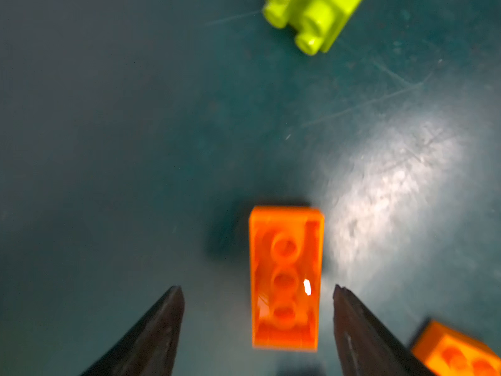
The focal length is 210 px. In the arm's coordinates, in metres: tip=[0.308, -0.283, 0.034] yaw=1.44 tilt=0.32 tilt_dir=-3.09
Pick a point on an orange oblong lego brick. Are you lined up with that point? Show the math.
Orange oblong lego brick: at (286, 277)
Spot straight below the gripper: (260, 301)
Error right in the picture ~ 0.011 m
Error up in the picture ~ 0.011 m
Picture right, in the arm's axes = (cos(yaw), sin(yaw)) = (cos(1.44), sin(1.44)) = (0.130, 0.991)
Picture up, in the arm's axes = (-sin(yaw), cos(yaw)) = (-0.991, 0.130)
Move = error right * picture right + error up * picture up = 0.011 * (0.130, 0.991) + 0.011 * (-0.991, 0.130) = (-0.009, 0.012) m
New position = tip + move = (0.308, -0.283) + (-0.009, 0.012) = (0.299, -0.271) m
Distance to move = sqrt((-0.009)**2 + 0.012**2) = 0.015 m
Lined up (within 0.02 m)? 0.015 < 0.02, so yes
